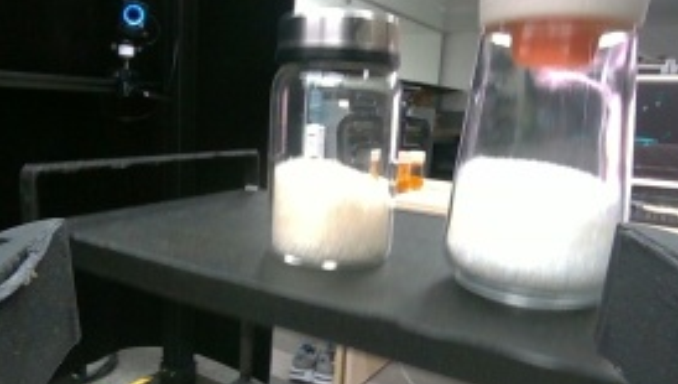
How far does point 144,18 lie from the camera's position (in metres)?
1.385

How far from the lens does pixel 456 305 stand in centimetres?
32.6

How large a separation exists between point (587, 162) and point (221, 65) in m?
1.280

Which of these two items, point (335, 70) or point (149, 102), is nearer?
point (335, 70)

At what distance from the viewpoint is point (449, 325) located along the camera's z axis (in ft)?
0.973

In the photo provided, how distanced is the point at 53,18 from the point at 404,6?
423.0cm

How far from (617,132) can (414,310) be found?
0.145 meters

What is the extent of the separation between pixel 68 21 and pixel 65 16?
13 mm

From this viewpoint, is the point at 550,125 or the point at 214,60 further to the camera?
the point at 214,60

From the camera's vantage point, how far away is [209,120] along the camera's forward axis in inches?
58.79

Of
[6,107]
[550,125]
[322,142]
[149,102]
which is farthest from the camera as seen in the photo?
[149,102]

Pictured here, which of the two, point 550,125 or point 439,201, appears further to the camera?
point 439,201

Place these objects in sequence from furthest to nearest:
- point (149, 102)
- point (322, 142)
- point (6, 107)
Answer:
point (149, 102), point (6, 107), point (322, 142)

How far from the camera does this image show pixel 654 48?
4503mm

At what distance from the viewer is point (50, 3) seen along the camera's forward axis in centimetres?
126.0

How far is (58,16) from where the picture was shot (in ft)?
4.201

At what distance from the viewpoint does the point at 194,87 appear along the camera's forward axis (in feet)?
4.909

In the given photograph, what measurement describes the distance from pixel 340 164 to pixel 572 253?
15.9cm

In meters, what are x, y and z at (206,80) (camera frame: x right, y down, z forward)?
(-0.371, -0.311, 1.478)

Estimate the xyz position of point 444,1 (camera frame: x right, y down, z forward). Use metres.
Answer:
(0.975, -1.796, 5.210)

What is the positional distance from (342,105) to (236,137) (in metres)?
1.122

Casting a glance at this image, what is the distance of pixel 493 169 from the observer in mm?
318

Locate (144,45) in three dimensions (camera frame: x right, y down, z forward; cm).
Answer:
(-53.3, -40.1, 143.2)
